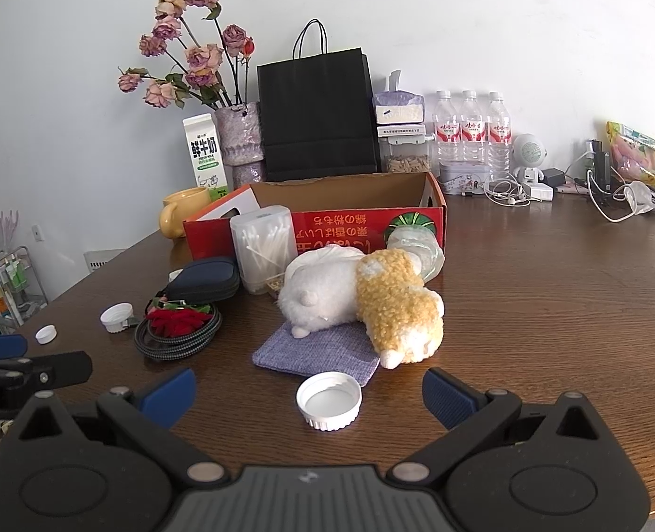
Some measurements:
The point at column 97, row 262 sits 1.22 meters from the camera.
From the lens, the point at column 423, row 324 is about 0.23 meters away.
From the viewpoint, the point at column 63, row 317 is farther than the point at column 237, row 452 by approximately 0.19 meters.
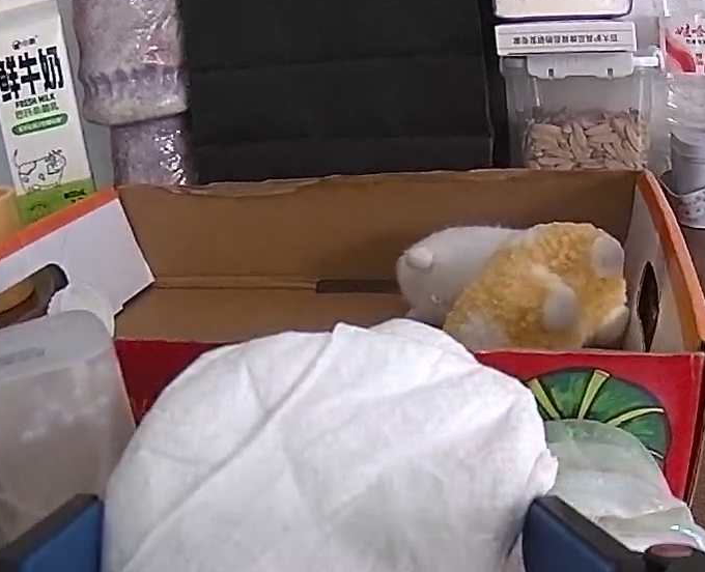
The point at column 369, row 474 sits 0.13 meters from the camera.
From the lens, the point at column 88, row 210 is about 0.45 meters away.
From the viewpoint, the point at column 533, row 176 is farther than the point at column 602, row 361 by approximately 0.21 meters.
